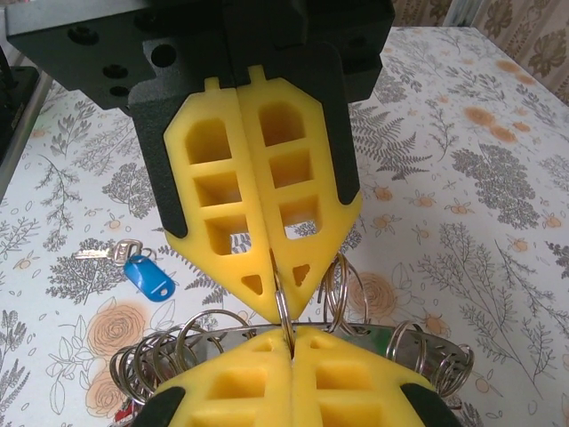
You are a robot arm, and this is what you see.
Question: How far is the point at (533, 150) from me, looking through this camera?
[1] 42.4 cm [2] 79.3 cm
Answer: 1

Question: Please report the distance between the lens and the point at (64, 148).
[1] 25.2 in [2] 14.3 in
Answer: 2

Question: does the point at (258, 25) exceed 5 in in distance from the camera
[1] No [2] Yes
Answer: 1

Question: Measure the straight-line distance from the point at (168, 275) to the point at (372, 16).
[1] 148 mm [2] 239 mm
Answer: 2

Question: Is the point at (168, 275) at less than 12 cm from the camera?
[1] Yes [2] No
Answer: 2

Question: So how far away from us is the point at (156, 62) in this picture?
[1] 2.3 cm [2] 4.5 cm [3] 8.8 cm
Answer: 3

